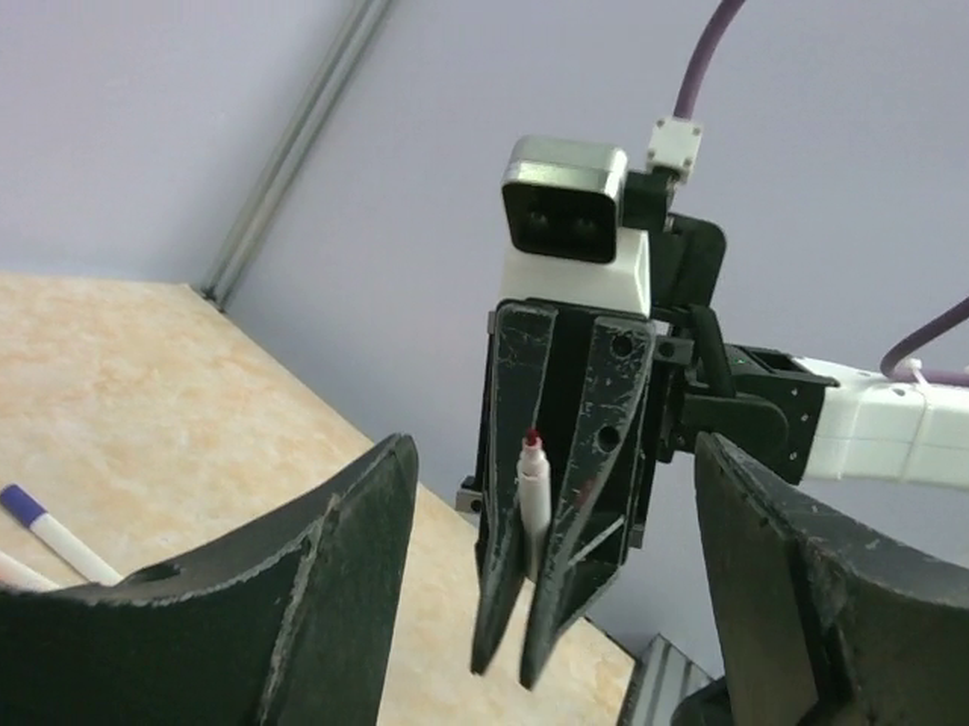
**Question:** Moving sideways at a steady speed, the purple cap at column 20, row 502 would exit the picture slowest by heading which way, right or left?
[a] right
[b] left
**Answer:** a

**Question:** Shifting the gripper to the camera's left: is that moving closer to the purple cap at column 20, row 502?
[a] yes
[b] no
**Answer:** a

